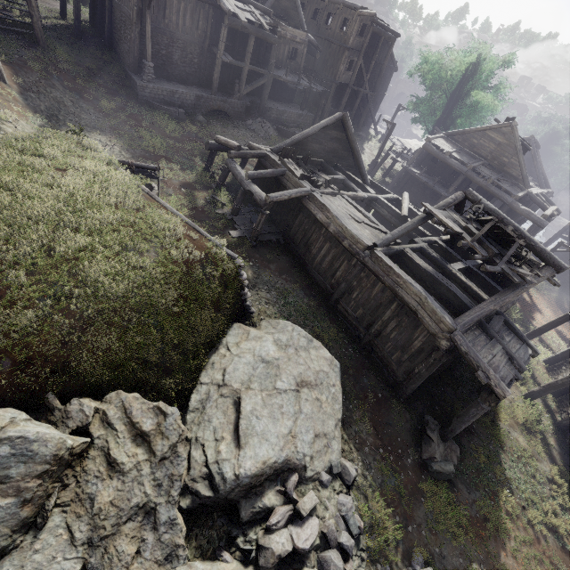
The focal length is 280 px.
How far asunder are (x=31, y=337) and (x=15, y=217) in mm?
3222

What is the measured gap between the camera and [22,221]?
6836 millimetres

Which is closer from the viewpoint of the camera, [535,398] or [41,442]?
[41,442]

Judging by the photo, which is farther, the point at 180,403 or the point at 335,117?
the point at 335,117

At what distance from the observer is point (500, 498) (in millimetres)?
10336

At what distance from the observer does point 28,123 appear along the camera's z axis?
13766 mm

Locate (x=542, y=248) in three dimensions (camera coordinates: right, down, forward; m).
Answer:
(10.28, -1.47, 11.37)

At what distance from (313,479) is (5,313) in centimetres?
849

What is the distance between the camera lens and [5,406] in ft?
18.0

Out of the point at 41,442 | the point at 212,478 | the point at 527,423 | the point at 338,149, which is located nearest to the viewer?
the point at 41,442

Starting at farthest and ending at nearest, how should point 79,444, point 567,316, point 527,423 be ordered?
1. point 567,316
2. point 527,423
3. point 79,444

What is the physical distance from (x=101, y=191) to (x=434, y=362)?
12.5 meters

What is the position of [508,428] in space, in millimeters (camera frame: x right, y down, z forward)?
(10140, 6537, 12953)

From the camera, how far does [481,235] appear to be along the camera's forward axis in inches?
449

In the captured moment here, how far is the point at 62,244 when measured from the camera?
6.89 meters

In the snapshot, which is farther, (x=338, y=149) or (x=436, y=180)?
(x=436, y=180)

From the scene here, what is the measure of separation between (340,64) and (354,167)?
48.0 feet

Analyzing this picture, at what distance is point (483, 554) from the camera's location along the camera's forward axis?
352 inches

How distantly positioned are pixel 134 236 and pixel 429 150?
2635cm

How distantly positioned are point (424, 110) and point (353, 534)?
136 feet

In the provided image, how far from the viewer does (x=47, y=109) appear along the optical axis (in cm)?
1538

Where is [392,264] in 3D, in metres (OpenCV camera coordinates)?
(4.46, -0.87, 11.84)

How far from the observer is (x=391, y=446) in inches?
404
